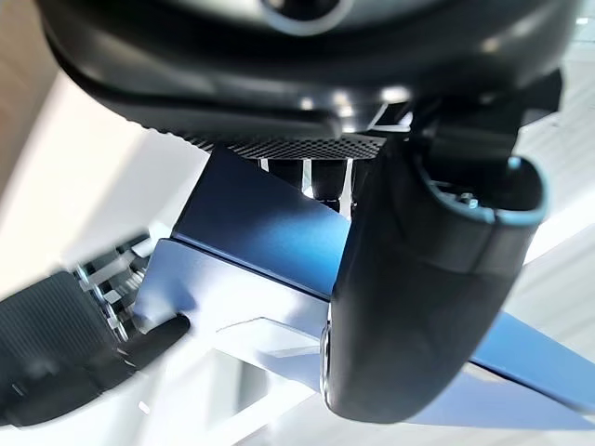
Give the depth of the folder at 271,232 relative to the camera.
A: 381 millimetres
B: 184 millimetres
C: 89 millimetres
Answer: C
Roughly how much farther back than point 44,343 is point 471,390?
A: 17 millimetres
B: 37 millimetres
C: 25 millimetres
Answer: B
Point 220,221 and point 46,326: which of them is farther from the lens?
A: point 46,326
B: point 220,221
Answer: A
Let me know the depth of point 363,140.
A: 83 millimetres
B: 53 millimetres
Answer: A
Determine whether point 395,408 is positioned at a distance of less than 30 millimetres from the camera.
A: Yes
B: No
Answer: B
Give the depth of point 248,212 relative to the camera.
A: 41 millimetres
B: 88 millimetres
Answer: B
Length of the straight line joining point 471,390 and the folder at 271,232?
A: 37 millimetres
B: 79 millimetres
C: 165 millimetres
Answer: C
